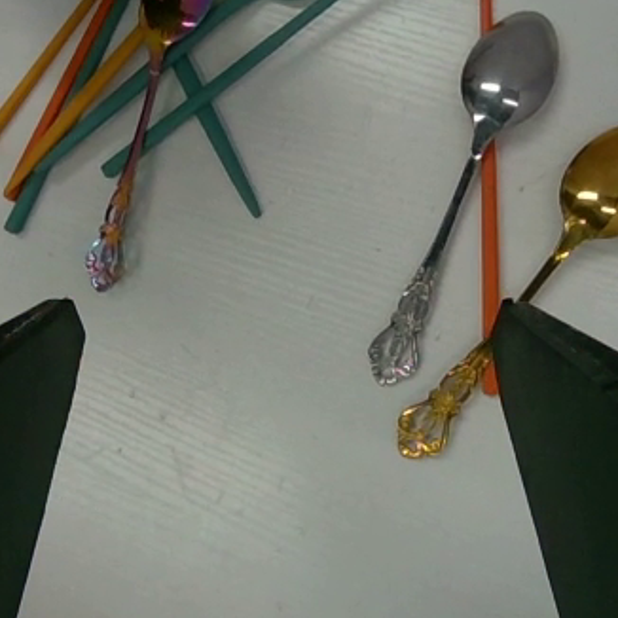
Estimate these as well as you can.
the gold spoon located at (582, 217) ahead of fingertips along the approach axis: 102 mm
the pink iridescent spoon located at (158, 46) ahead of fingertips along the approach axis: 186 mm
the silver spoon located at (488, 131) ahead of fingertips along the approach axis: 136 mm
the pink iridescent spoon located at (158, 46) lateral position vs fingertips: left by 55 mm
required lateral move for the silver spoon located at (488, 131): right
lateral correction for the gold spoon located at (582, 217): right
